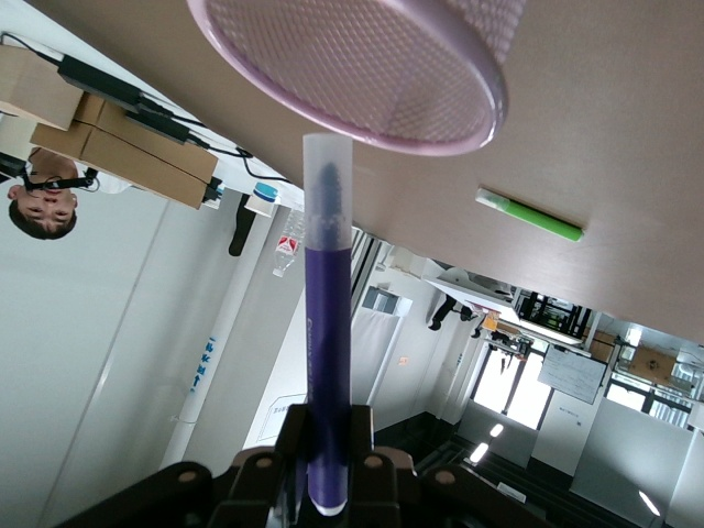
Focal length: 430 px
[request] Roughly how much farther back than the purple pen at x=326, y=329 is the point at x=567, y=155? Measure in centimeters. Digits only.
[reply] 18.8
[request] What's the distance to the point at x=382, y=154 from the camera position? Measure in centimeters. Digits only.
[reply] 49.0
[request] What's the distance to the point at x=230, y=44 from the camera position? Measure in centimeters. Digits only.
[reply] 12.7
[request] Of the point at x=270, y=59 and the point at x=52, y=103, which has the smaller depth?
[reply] point at x=270, y=59
